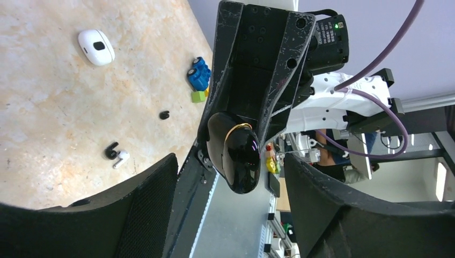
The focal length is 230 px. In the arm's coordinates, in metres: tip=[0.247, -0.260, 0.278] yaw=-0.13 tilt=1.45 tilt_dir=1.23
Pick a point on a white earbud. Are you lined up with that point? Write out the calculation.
White earbud: pixel (124, 155)
Going straight down, the gripper lands at: (231, 159)
Offset right in the picture: about 0.097 m (as if seen from straight overhead; perspective puts the point's pixel left of the landing spot)
Offset up in the picture: about 0.080 m
Picture right, in the arm's axes = (cos(yaw), sin(yaw)) = (cos(-0.13), sin(-0.13)) = (0.992, -0.130)
Picture up, in the arm's axes = (-sin(yaw), cos(yaw)) = (0.130, 0.992)
Move = offset right * picture right + offset up * picture up = 0.097 * (0.992, -0.130) + 0.080 * (0.130, 0.992) = (0.107, 0.067) m
New position = tip + move = (0.247, -0.260) + (0.107, 0.067) = (0.354, -0.193) m
Length of the move = sqrt(0.107^2 + 0.067^2) = 0.126 m
Lined up (within 0.02 m)? 0.126 >= 0.02, so no
